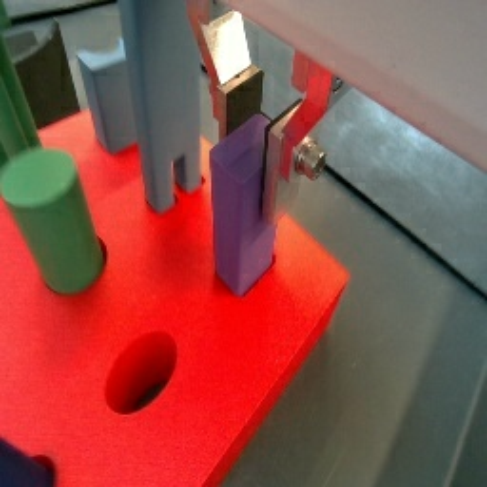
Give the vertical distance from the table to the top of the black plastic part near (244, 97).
It reaches 13.0 cm.

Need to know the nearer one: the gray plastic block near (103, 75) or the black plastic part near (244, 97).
The nearer one is the black plastic part.

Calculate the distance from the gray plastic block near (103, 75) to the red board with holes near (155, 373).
Around 14.9 cm.

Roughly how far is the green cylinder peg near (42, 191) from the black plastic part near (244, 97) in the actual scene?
I'd say 9.6 cm.

